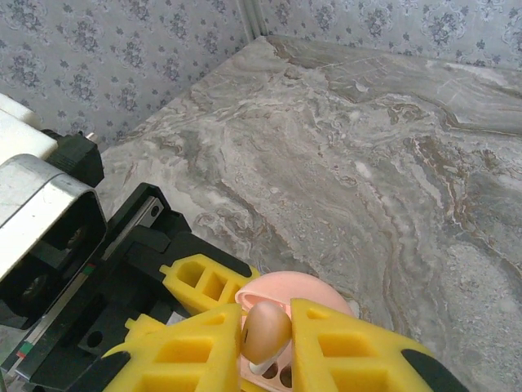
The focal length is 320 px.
Is the breadth of the earbud located at (267, 327) smaller than 24 mm?
[A] Yes [B] No
[A]

Depth of the earbud located at (267, 327) from the viewer?
[A] 84 mm [B] 57 mm
[A]

